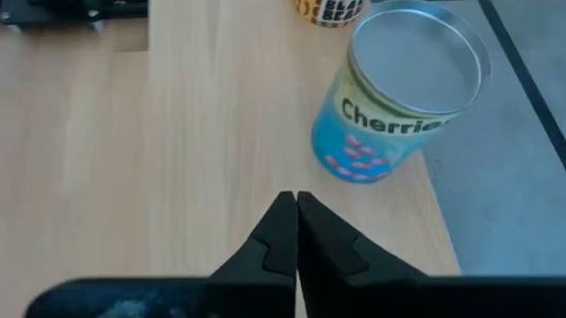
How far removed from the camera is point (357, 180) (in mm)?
229

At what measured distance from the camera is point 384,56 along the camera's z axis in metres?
0.16

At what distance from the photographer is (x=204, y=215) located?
0.21 m

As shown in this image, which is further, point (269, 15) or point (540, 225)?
point (540, 225)

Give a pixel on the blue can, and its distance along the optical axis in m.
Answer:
(399, 89), 0.155 m

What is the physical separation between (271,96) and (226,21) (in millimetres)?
83

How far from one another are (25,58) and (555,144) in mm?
1879

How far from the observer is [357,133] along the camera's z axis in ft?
0.61

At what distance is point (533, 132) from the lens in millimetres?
1520

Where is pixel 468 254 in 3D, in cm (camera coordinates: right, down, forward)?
(68.1, 35.2, 126.5)

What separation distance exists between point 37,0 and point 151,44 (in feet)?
0.93

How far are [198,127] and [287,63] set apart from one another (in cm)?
9.0

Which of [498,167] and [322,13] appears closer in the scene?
[322,13]

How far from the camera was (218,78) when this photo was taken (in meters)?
0.26

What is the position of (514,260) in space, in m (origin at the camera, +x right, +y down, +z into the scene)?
(0.856, 0.376, 1.277)

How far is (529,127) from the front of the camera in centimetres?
152.7

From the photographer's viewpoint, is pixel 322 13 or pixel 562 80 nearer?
pixel 322 13

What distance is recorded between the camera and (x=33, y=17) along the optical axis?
405 mm
